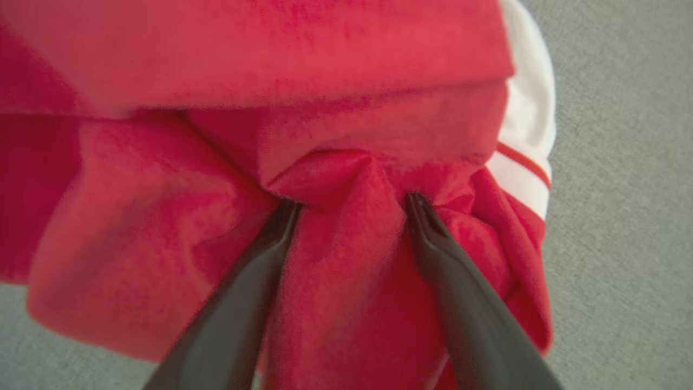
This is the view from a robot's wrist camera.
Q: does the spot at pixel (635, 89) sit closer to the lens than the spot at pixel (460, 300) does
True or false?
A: False.
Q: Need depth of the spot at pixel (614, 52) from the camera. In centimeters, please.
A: 13.2
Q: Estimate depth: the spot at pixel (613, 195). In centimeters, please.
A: 12.3
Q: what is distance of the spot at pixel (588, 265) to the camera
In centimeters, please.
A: 11.9
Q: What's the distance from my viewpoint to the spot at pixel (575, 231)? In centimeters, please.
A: 12.0
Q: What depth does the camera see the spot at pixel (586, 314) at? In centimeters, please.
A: 11.7
